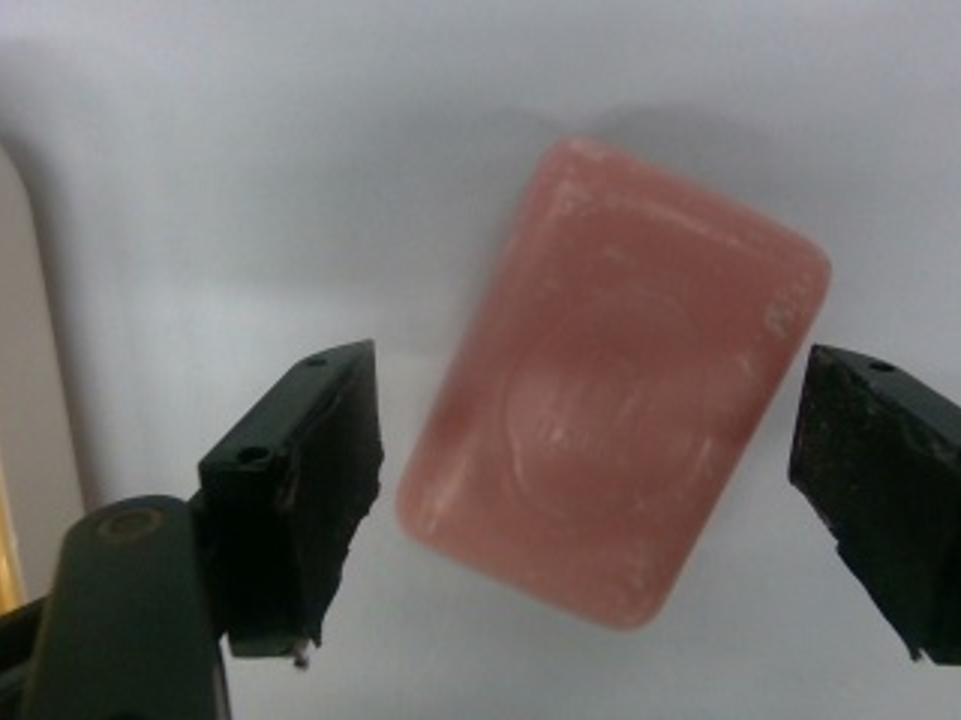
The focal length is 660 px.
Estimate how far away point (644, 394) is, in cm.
10.9
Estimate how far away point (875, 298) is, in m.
0.14
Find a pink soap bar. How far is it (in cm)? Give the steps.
Position in the image: (653, 301)
Edges: (521, 586), (700, 189)
Apparent size = sqrt((700 - 521)^2 + (586 - 189)^2) = 435 px
Actual size: about 7.6 cm
Distance from the camera = focal length * actual size / apparent size = 660 * 7.6 / 435 = 11.5 cm
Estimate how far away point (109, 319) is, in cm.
13.9
